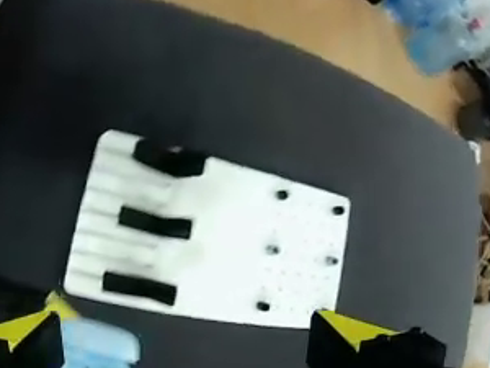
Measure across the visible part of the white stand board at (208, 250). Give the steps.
Physical size ≈ 16.0 cm
Edge pixels: (194, 315), (228, 162)
Size in the image = sqrt((228 - 194)^2 + (315 - 162)^2) = 157 px
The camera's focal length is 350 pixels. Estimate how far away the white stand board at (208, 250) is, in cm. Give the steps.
Depth = focal length * physical size / size in the image = 350 * 16.0 / 157 = 35.7 cm
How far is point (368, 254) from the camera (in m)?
0.399
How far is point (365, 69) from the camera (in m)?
1.465
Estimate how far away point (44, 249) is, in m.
0.307
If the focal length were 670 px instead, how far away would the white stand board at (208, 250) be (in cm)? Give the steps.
Depth = focal length * physical size / size in the image = 670 * 16.0 / 157 = 68.3 cm
